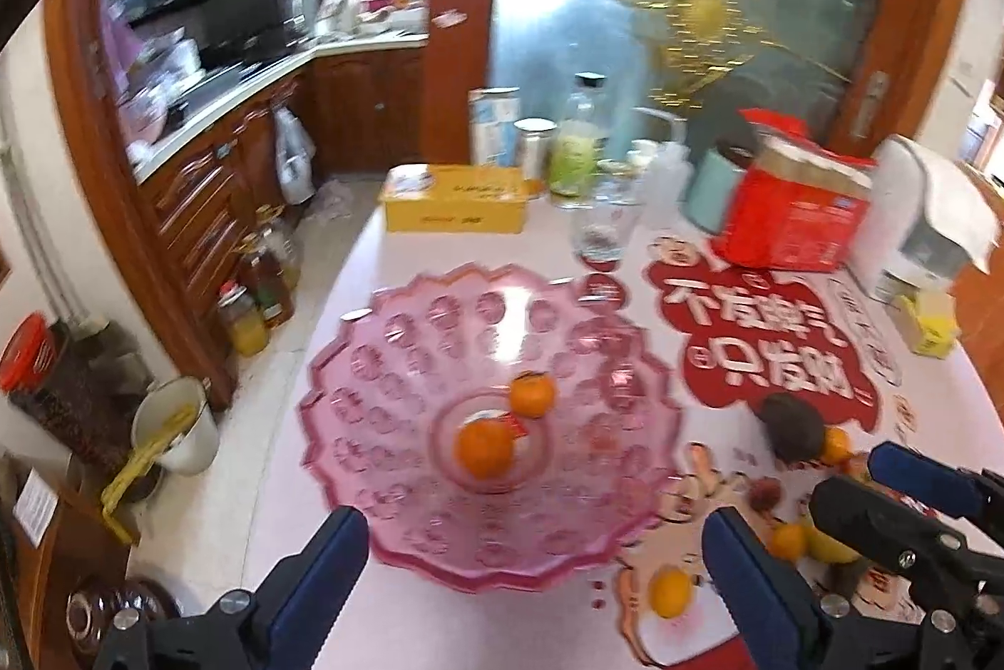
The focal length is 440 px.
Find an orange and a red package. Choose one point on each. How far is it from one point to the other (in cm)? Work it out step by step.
Orange: at (483, 447), depth: about 31.6 cm
Red package: at (800, 202), depth: about 47.9 cm
Difference across the image: about 50.4 cm
Depth difference = 47.9 - 31.6 = 16.3 cm
Straight-line distance = sqrt(difference across the image^2 + depth difference^2) = sqrt(50.4^2 + 16.3^2) = 53.0 cm
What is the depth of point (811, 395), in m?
0.439
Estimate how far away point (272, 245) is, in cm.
128.4
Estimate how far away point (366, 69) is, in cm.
145.8
